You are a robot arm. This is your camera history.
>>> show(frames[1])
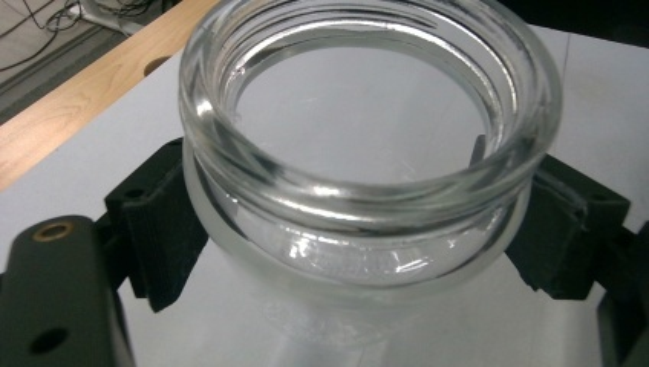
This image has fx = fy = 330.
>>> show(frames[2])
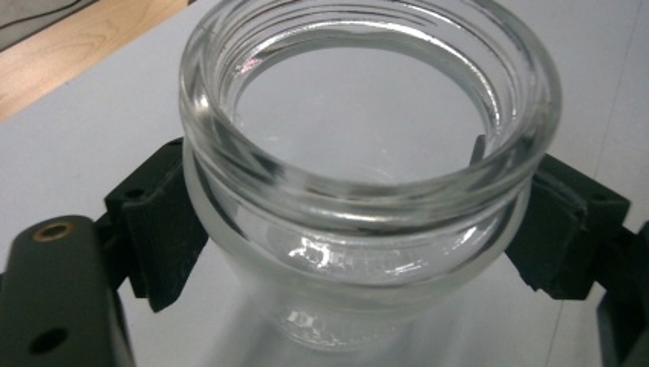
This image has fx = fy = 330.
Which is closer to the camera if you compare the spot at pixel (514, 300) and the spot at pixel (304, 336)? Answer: The spot at pixel (304, 336).
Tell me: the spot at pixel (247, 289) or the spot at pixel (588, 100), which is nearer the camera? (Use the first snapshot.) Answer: The spot at pixel (247, 289).
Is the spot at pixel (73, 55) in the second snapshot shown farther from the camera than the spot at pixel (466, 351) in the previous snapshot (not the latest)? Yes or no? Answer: Yes.
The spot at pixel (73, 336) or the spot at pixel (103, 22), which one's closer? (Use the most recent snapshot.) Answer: The spot at pixel (73, 336).
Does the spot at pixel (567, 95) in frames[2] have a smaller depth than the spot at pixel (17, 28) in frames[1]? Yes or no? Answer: Yes.
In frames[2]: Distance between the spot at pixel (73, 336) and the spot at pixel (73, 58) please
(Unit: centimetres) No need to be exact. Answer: 28 centimetres.
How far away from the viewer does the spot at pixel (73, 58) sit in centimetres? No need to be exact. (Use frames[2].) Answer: 25 centimetres.
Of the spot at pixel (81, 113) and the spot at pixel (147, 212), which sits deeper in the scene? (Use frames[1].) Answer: The spot at pixel (81, 113).
